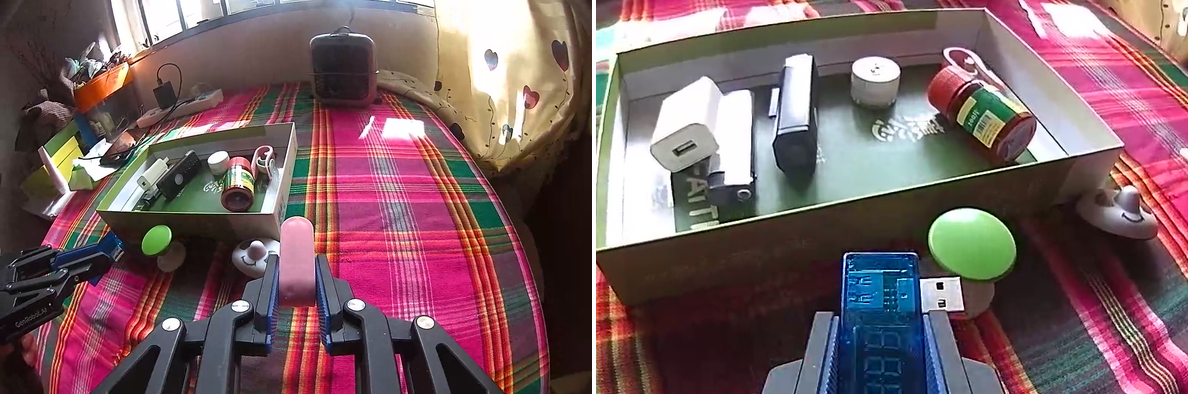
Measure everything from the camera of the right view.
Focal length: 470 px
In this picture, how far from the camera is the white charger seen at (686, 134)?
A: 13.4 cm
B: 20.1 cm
B
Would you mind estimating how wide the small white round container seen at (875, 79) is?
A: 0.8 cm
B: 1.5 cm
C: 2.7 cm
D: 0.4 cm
C
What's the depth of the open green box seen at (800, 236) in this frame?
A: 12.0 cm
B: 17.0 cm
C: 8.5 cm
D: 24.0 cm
B
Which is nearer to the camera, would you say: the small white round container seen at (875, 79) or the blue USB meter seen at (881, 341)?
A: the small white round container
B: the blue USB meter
B
